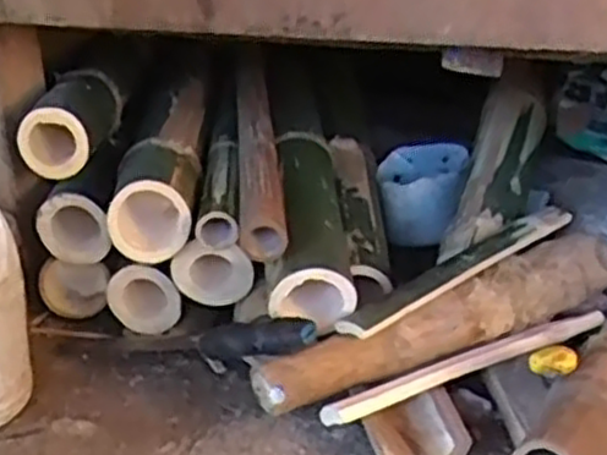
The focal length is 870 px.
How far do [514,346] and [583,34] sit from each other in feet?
1.176

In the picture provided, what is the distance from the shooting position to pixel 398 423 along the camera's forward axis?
890 millimetres

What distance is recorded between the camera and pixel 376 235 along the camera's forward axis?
1.066 metres

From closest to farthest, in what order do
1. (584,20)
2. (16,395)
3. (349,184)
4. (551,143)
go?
(584,20), (16,395), (349,184), (551,143)

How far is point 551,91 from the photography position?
50.99 inches

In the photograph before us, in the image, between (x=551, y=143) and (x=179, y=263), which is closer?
(x=179, y=263)

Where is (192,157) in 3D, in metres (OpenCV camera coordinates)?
(-0.132, -0.084, 1.028)

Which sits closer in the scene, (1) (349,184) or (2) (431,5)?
(2) (431,5)

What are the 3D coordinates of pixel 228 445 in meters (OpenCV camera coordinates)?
(-0.078, 0.226, 0.896)

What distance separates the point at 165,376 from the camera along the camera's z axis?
1.026 metres

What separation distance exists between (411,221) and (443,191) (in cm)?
6.1

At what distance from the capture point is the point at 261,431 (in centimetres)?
91.0

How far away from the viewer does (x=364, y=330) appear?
2.903 feet

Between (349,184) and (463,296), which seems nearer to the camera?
(463,296)

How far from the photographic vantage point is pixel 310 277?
88.0 cm

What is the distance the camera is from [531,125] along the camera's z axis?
4.130 feet

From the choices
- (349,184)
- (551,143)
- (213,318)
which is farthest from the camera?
(551,143)

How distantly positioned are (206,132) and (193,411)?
0.391 m

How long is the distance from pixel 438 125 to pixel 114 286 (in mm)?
671

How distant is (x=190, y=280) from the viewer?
1.003 metres

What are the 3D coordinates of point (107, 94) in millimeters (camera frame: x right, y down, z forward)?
(-252, -170, 1100)

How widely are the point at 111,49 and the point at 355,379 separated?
71.2 cm

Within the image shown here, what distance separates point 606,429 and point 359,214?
1.483 feet
